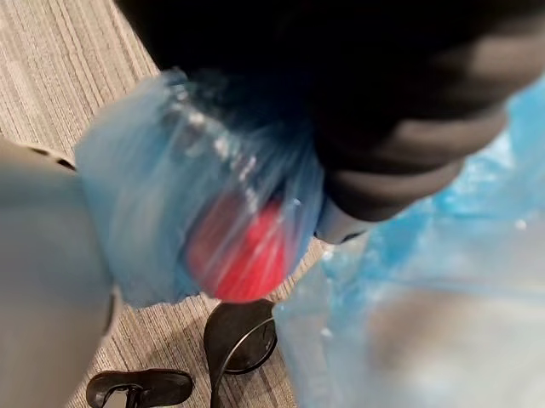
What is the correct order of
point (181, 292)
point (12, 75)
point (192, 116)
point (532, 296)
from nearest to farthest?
1. point (192, 116)
2. point (181, 292)
3. point (532, 296)
4. point (12, 75)

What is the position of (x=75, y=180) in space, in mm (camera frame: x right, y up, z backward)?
(-79, 12, -99)

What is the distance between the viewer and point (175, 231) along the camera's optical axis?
77 millimetres

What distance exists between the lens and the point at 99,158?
8.2 cm

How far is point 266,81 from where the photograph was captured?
2.81 inches

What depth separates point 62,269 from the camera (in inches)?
3.76

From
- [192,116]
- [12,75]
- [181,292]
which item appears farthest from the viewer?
[12,75]

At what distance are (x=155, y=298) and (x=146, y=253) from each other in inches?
0.92

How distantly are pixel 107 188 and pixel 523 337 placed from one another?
8.58 inches

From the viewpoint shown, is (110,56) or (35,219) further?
(110,56)

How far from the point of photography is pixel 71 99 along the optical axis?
49.5 centimetres

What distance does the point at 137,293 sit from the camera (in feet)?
0.307

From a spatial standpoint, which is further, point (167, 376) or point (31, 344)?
point (167, 376)

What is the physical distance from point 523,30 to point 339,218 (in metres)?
0.054

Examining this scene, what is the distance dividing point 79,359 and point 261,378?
2.084ft

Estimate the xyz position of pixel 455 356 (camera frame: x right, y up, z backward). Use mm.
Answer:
(93, -78, -138)

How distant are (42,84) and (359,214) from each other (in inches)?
26.23

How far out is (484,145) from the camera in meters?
0.055

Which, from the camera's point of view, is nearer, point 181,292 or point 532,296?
point 181,292

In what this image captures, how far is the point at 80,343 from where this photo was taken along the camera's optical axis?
10.9cm

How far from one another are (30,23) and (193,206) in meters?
0.700

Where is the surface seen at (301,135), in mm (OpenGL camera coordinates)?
(5, 21, -70)

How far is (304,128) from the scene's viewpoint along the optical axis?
70 mm
